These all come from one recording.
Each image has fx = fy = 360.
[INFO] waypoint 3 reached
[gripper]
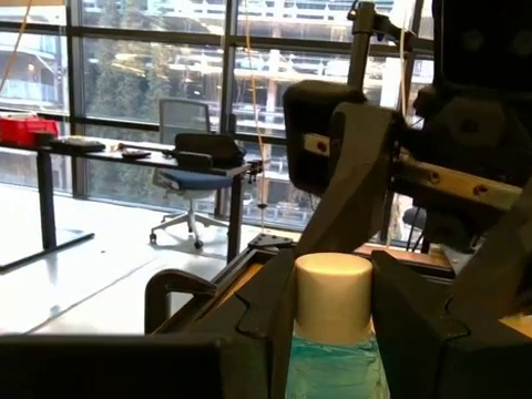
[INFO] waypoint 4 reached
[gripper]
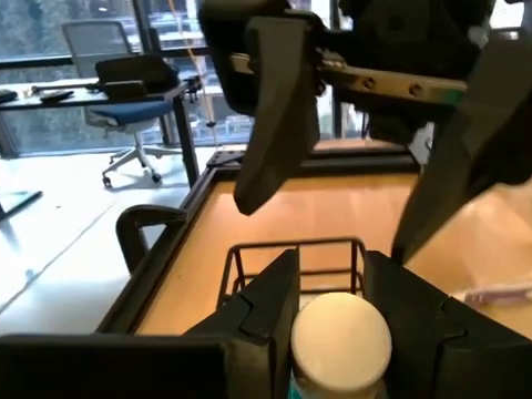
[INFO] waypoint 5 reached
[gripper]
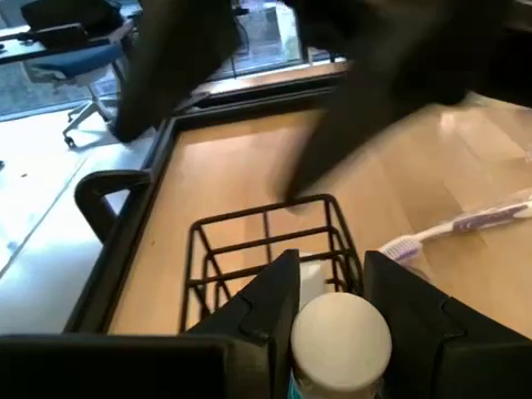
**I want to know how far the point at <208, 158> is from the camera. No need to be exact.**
45 cm.

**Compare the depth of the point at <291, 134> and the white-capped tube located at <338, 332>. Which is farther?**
The point at <291, 134>.

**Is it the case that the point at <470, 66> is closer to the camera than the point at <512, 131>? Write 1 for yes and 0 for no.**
1

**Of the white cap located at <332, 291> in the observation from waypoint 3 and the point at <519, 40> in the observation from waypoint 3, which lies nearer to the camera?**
The white cap located at <332, 291> in the observation from waypoint 3.

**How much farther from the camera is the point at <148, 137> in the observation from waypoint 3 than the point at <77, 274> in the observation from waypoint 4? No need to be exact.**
165 cm.

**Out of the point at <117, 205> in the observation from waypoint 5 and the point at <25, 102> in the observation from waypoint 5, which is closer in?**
The point at <117, 205> in the observation from waypoint 5.

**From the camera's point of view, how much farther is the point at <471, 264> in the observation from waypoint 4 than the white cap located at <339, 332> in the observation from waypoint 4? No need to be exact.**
25 cm.

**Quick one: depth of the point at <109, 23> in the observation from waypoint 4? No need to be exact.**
271 cm.

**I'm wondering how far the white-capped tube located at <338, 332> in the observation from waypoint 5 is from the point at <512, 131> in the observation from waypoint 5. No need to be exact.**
39 cm.

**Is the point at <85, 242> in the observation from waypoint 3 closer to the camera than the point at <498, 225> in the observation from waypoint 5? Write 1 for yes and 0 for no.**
0

